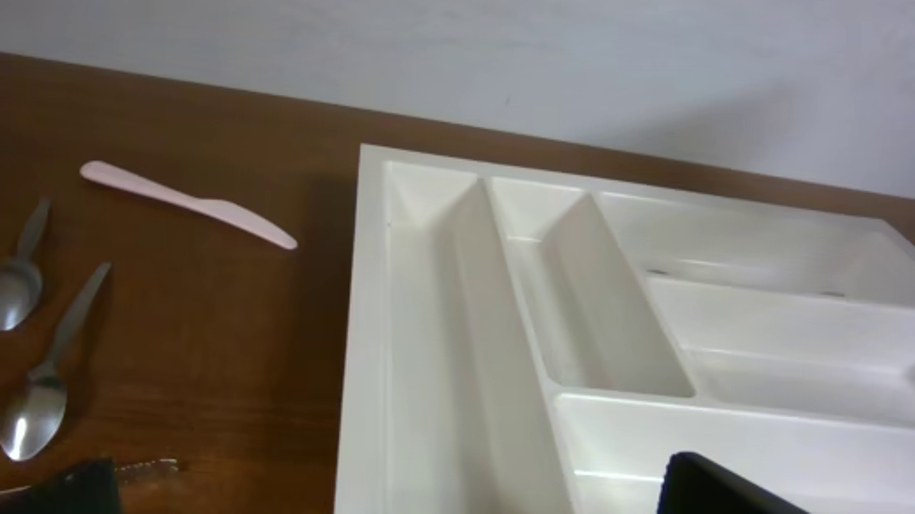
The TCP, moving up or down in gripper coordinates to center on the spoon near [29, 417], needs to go 9 centimeters down.
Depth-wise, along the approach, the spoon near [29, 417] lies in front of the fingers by 13 centimeters.
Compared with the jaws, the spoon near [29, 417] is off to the left.
